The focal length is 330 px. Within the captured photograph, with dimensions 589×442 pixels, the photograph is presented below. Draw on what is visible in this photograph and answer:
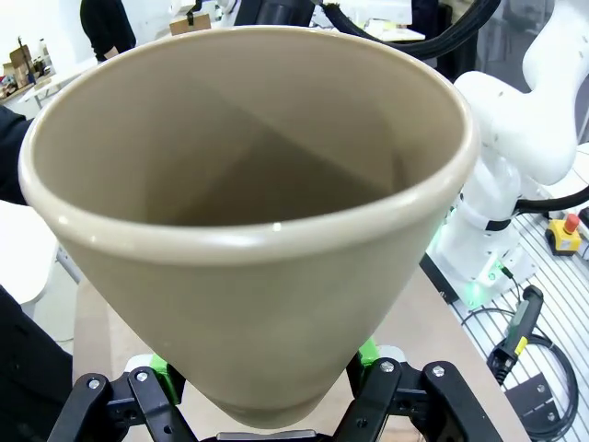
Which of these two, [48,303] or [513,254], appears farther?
[48,303]

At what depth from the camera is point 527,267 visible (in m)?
0.63

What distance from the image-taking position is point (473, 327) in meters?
0.57

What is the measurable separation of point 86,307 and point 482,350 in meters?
0.75

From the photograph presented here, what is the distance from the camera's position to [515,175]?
0.48m

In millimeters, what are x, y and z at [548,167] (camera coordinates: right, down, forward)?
(366, -86, 361)

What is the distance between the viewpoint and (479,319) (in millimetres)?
575

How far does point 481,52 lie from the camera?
2.89 meters

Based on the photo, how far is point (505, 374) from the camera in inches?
18.14

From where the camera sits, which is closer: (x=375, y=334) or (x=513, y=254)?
(x=375, y=334)

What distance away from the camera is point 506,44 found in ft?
9.01

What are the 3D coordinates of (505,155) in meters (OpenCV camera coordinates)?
(0.338, -0.113, 0.433)

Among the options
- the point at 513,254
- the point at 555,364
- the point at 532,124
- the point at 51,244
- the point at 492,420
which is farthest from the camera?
the point at 51,244

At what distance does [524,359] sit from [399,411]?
61.1cm

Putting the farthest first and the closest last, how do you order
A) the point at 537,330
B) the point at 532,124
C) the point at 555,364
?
the point at 537,330
the point at 555,364
the point at 532,124

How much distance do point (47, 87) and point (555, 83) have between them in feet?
10.14

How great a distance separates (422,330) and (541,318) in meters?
0.36

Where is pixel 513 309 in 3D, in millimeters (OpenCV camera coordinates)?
(474, 170, 572)

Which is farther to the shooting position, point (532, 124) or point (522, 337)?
point (522, 337)

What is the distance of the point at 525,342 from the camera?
0.48 meters

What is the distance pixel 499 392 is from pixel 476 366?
53 millimetres

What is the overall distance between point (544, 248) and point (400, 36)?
154.5cm

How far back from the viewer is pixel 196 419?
0.38 m
